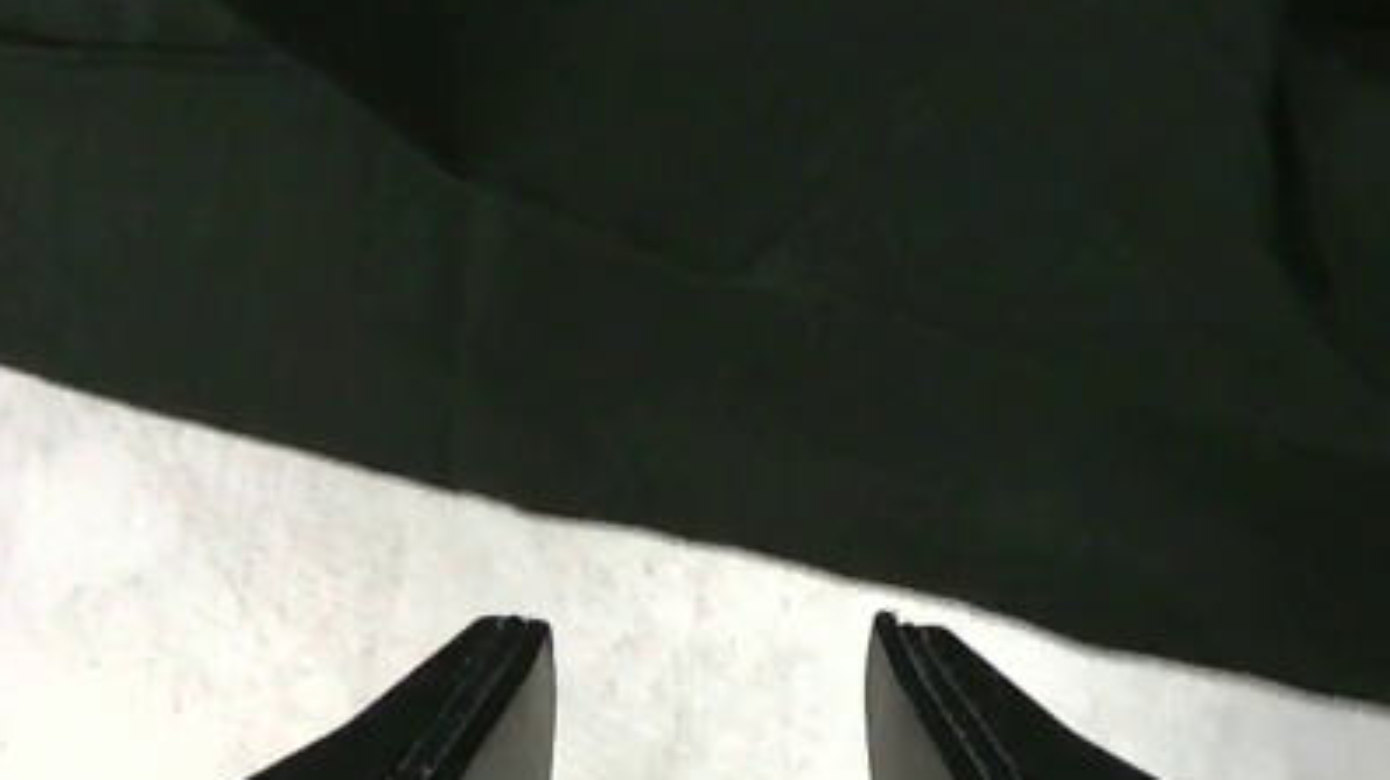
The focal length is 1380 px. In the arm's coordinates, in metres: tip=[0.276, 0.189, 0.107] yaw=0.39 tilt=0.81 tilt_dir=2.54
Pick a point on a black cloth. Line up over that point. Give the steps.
Black cloth: pixel (1132, 138)
Spot straight below the gripper: (988, 454)
Gap right in the image ≈ 0.020 m
Gap up in the image ≈ 0.053 m
Image right, in the arm's axes = (cos(yaw), sin(yaw)) = (cos(0.39), sin(0.39)) = (0.925, 0.380)
Image up, in the arm's axes = (-sin(yaw), cos(yaw)) = (-0.380, 0.925)
Move = gap right × image right + gap up × image up = 0.020 × (0.925, 0.380) + 0.053 × (-0.380, 0.925) = (-0.002, 0.057) m
Goal = tip + move = (0.276, 0.189) + (-0.002, 0.057) = (0.274, 0.246) m
Distance to move = √((-0.002)² + 0.057²) = 0.057 m
Lined up before the move (within 0.02 m)? 0.057 ≥ 0.02, so no
